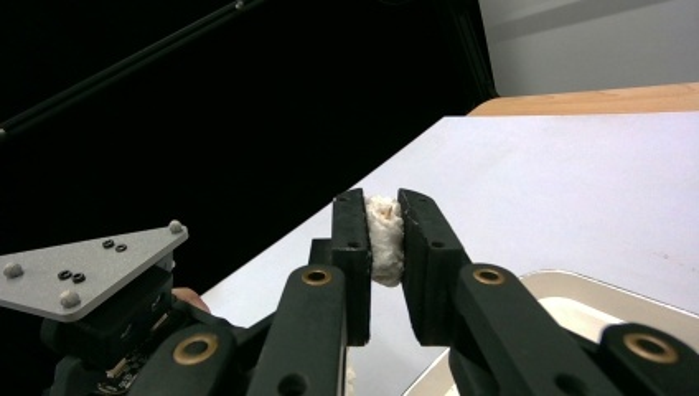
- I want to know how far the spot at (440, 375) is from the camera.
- 21.1 cm
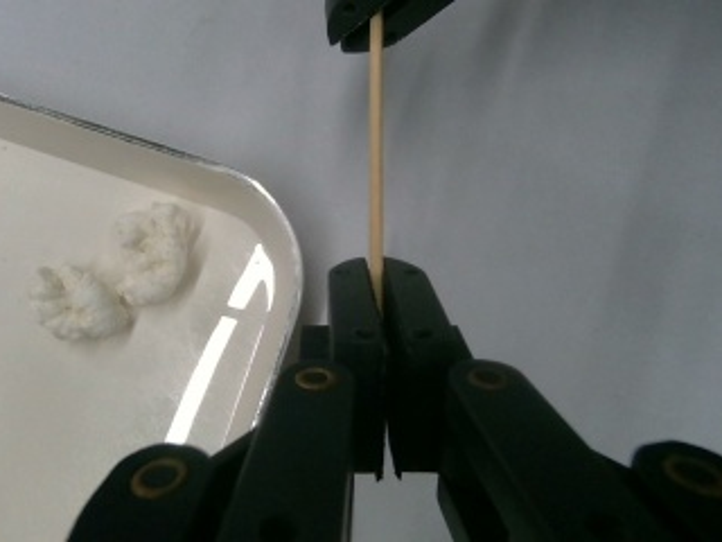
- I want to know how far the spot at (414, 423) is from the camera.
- 7.8 cm
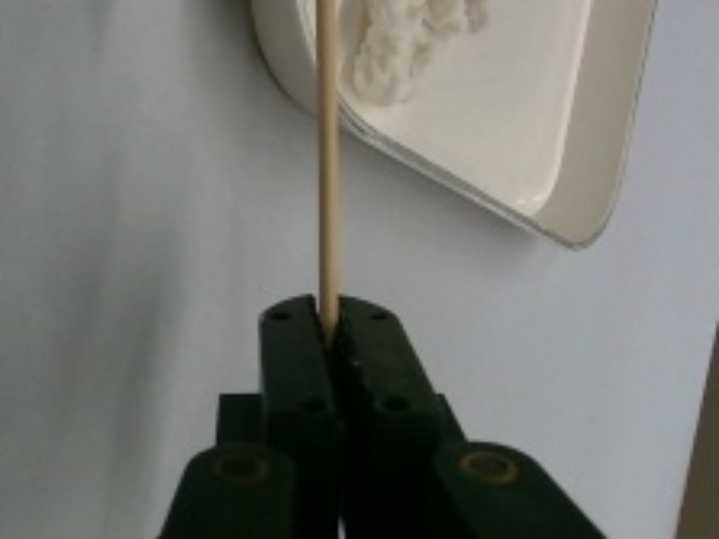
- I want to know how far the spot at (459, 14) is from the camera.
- 16.5 cm
